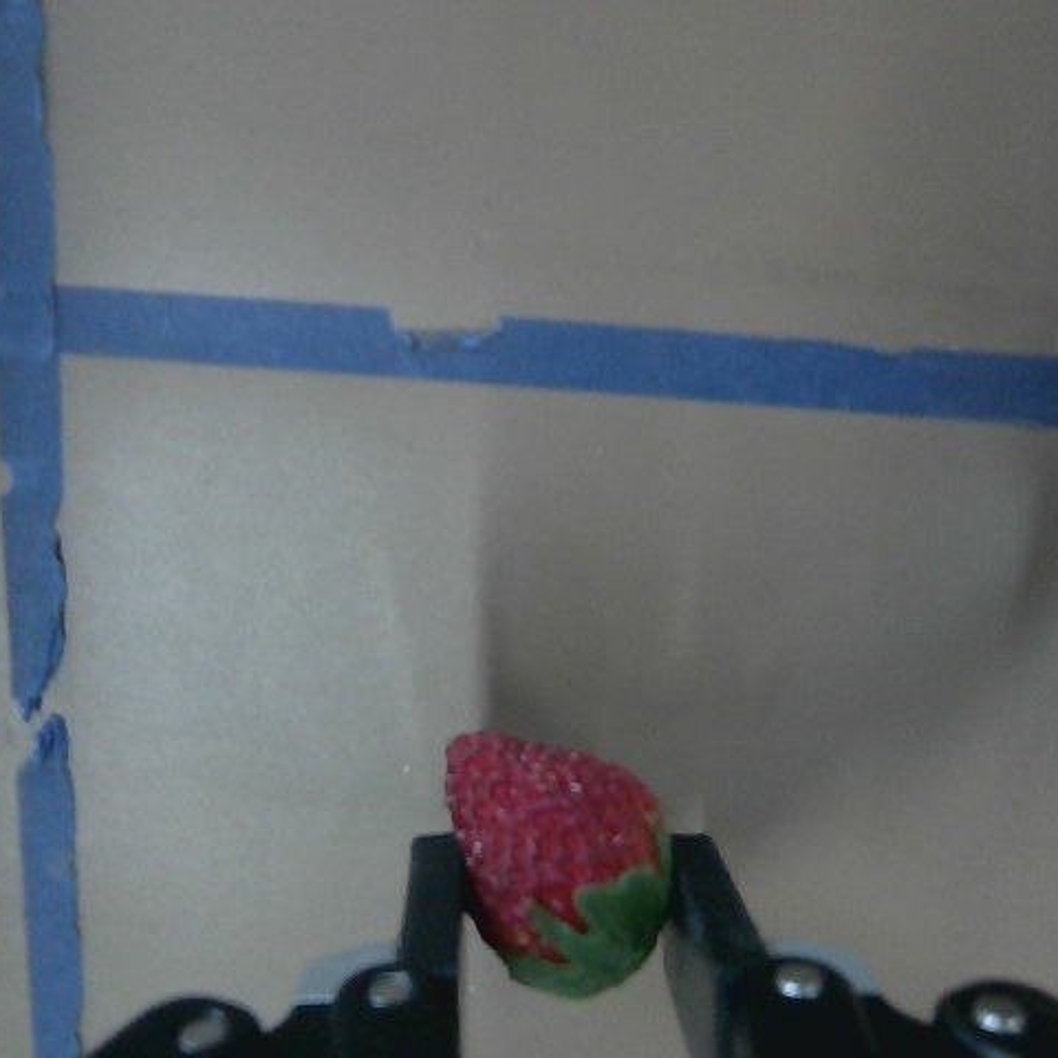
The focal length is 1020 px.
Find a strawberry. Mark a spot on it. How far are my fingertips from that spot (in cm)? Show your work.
Where the fingertips would meet: pixel (563, 901), depth ≈ 16.0 cm
Strawberry: pixel (563, 838), depth ≈ 13.8 cm
Ahead = object depth − fingertip depth = 13.8 − 16.0 = -2.2 cm
Right of the fingertips ≈ -0.2 cm
Down from the fingertips ≈ -1.7 cm
Straight-line distance = √(ahead² + right² + down²) = √((-2.2)² + (-0.2)² + (-1.7)²) = 2.8 cm
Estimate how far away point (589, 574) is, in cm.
15.7
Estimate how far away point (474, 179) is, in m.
0.144
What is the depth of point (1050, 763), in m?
0.161
